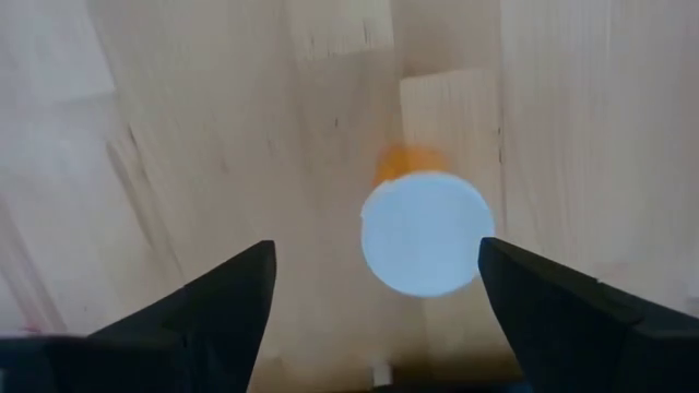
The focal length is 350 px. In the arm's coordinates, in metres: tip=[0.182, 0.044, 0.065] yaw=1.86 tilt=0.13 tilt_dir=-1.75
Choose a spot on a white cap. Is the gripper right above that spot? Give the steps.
White cap: at (426, 231)
Spot straight below the gripper: (383, 241)
Gap right in the image ≈ 0.014 m
Gap up in the image ≈ 0.003 m
Image right, in the arm's axes = (cos(yaw), sin(yaw)) = (cos(1.86), sin(1.86)) = (-0.285, 0.958)
Image up, in the arm's axes = (-sin(yaw), cos(yaw)) = (-0.958, -0.285)
Move = gap right * image right + gap up * image up = 0.014 * (-0.285, 0.958) + 0.003 * (-0.958, -0.285) = (-0.007, 0.013) m
Target = tip + move = (0.182, 0.044) + (-0.007, 0.013) = (0.175, 0.057) m
Distance to move = sqrt((-0.007)^2 + 0.013^2) = 0.015 m
Lined up (within 0.02 m)? 0.015 < 0.02, so yes
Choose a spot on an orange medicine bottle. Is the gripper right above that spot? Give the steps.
Orange medicine bottle: at (410, 164)
Spot straight below the gripper: (383, 241)
Gap right in the image ≈ 0.012 m
Gap up in the image ≈ 0.011 m
Image right, in the arm's axes = (cos(yaw), sin(yaw)) = (cos(1.86), sin(1.86)) = (-0.285, 0.958)
Image up, in the arm's axes = (-sin(yaw), cos(yaw)) = (-0.958, -0.285)
Move = gap right * image right + gap up * image up = 0.012 * (-0.285, 0.958) + 0.011 * (-0.958, -0.285) = (-0.014, 0.008) m
Target = tip + move = (0.182, 0.044) + (-0.014, 0.008) = (0.168, 0.052) m
Distance to move = sqrt((-0.014)^2 + 0.008^2) = 0.016 m
Lined up (within 0.02 m)? 0.016 < 0.02, so yes
